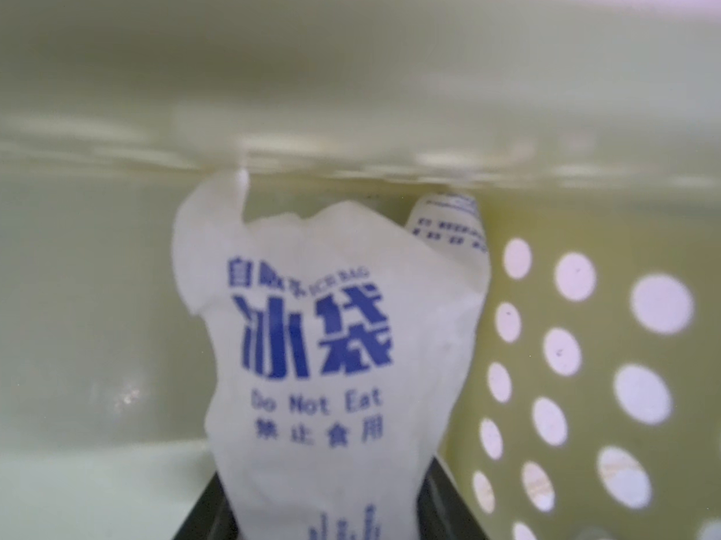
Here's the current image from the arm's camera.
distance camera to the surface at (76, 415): 9.9 centimeters
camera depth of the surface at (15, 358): 8.9 centimeters
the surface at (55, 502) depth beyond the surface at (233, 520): 3.3 centimeters
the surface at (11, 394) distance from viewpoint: 9.1 centimeters
